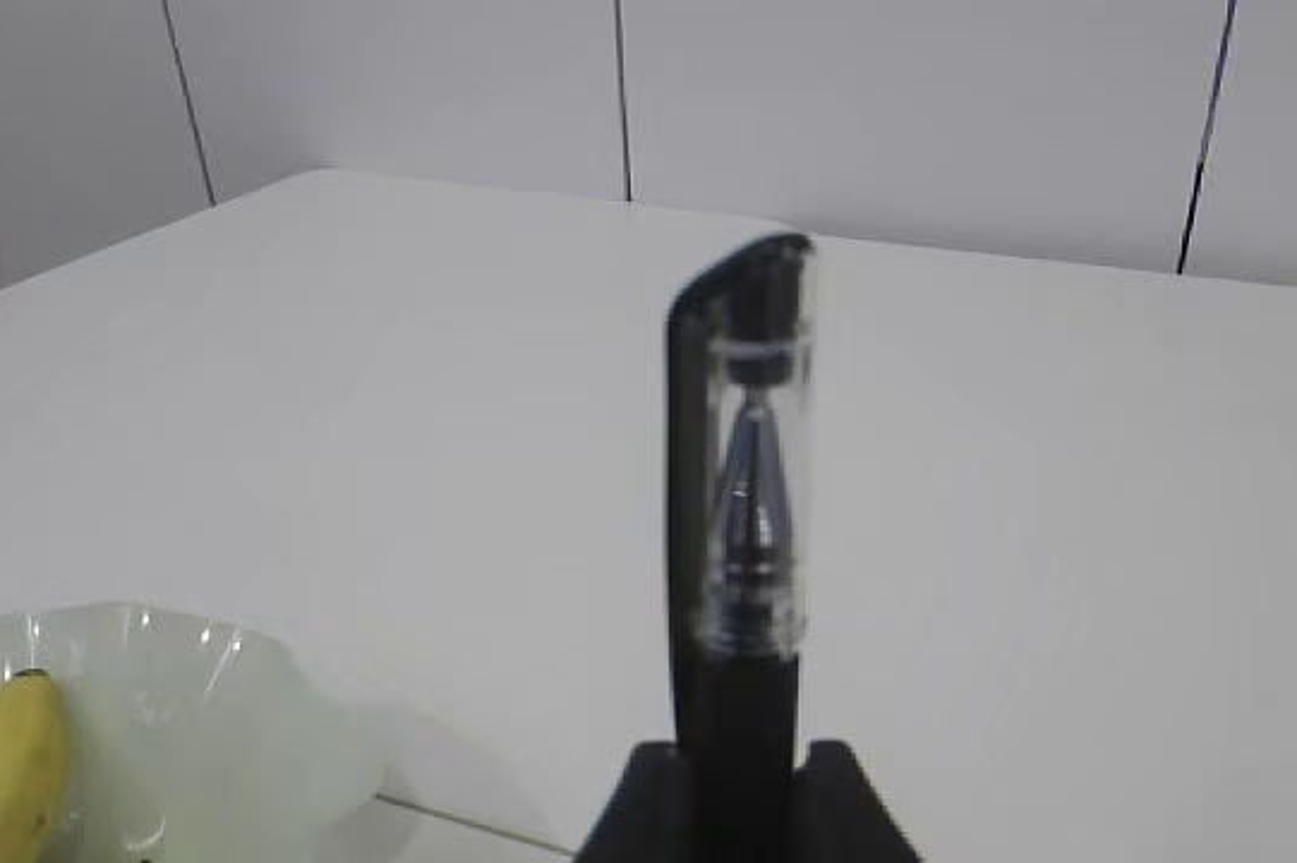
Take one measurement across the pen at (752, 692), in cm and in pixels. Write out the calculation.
Real size ≈ 1.1 cm
Edge pixels: (674, 691), (796, 693)
Apparent size = √((796 - 674)² + (693 - 691)²) = 122 px
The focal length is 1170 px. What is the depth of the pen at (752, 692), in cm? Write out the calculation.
Depth = focal length × real size / apparent size = 1170 × 1.1 / 122 = 10.5 cm
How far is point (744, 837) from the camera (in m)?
0.111
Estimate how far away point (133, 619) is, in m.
0.355
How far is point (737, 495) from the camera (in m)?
0.101
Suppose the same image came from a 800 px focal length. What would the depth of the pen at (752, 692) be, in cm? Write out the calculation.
Depth = focal length × real size / apparent size = 800 × 1.1 / 122 = 7.2 cm
